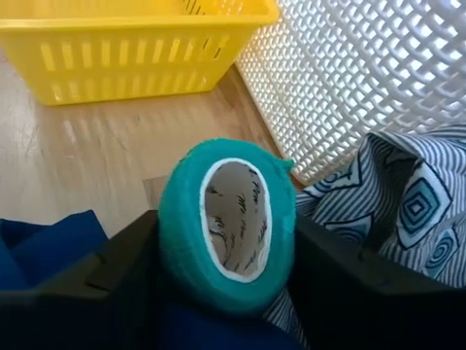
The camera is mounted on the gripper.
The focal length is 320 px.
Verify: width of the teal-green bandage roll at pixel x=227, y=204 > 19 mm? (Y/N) Y
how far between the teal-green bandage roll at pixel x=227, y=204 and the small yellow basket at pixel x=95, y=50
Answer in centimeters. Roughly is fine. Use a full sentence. The teal-green bandage roll at pixel x=227, y=204 and the small yellow basket at pixel x=95, y=50 are 8 cm apart.
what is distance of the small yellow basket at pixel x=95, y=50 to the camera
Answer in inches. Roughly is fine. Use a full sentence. The depth of the small yellow basket at pixel x=95, y=50 is 5 in.
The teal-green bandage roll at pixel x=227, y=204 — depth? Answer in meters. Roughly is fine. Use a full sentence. From where the picture was taken, the teal-green bandage roll at pixel x=227, y=204 is about 0.10 m away.
